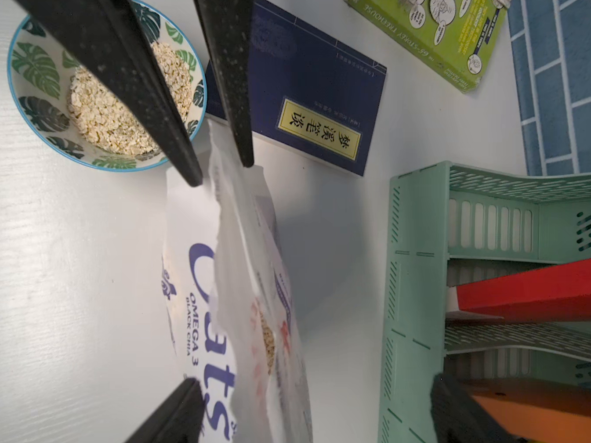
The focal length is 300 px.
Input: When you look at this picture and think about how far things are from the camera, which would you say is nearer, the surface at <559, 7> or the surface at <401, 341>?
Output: The surface at <401, 341>, I think.
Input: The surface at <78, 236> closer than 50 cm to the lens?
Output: Yes
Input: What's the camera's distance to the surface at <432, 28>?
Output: It's about 35.4 cm away.
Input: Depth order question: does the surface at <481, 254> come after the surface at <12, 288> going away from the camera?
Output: Yes
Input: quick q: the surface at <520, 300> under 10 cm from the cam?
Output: No
